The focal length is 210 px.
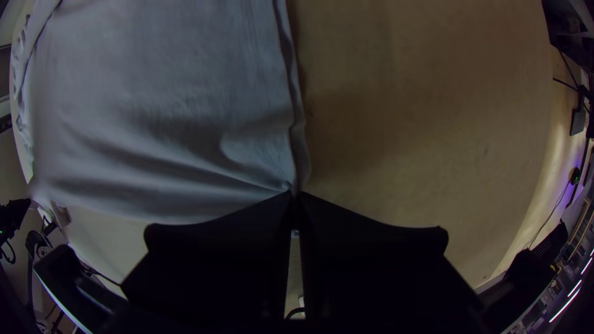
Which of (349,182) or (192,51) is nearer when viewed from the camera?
(192,51)

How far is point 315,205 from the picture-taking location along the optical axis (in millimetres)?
76

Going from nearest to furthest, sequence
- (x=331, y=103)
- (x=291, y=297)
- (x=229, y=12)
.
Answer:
(x=229, y=12), (x=331, y=103), (x=291, y=297)

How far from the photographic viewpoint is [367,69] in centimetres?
11.1

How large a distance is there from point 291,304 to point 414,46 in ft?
0.87

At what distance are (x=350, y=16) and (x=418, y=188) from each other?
0.406 feet

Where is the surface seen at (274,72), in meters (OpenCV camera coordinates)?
(-0.011, -0.034, 0.102)

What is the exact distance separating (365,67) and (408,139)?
54 millimetres

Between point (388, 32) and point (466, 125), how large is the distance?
3.43 inches

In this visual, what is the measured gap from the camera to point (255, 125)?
11.1cm

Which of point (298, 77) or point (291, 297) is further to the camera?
point (291, 297)

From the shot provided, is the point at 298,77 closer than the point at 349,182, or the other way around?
the point at 298,77

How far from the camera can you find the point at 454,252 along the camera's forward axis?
0.518ft

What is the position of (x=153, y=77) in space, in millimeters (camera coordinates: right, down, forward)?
(-87, -39, 105)

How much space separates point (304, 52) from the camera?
11.0cm

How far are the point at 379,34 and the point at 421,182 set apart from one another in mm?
104

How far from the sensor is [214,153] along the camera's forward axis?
0.379 ft

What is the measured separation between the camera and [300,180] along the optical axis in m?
0.12

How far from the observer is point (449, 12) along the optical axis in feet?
0.31

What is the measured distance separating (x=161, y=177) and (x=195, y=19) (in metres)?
0.10

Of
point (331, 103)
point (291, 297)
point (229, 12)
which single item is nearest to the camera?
point (229, 12)

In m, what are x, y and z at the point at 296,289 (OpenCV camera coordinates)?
(0.001, 0.148, 0.175)

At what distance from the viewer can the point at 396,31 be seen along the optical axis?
0.10 metres
